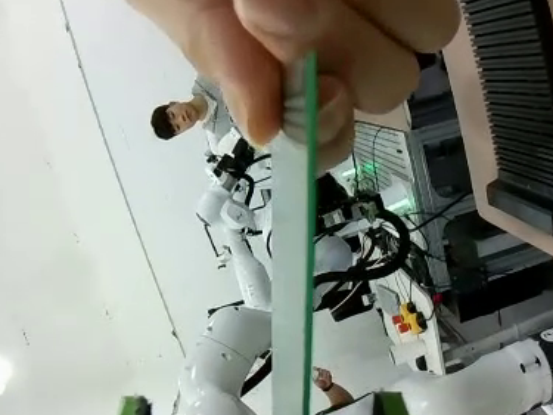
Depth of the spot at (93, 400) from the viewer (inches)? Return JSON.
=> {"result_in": 202.4}
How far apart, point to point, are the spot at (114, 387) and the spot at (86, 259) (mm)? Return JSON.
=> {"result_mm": 1451}
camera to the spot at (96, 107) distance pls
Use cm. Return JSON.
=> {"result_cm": 482.0}
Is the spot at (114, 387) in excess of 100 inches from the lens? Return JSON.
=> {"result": true}
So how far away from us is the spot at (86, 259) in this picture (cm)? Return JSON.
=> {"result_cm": 520.0}
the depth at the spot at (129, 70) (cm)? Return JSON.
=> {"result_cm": 476.4}
